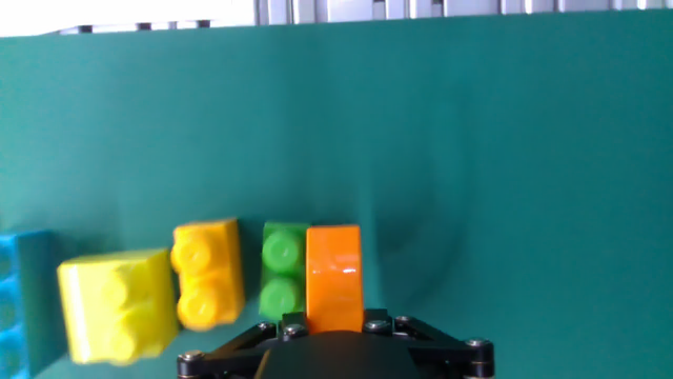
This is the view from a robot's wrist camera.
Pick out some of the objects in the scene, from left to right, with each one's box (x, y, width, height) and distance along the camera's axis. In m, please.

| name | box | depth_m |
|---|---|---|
| blue toy block | [0, 231, 67, 148] | 0.309 |
| yellow toy block | [58, 250, 121, 115] | 0.280 |
| yellow toy block | [171, 219, 74, 112] | 0.279 |
| green toy block | [260, 222, 50, 98] | 0.298 |

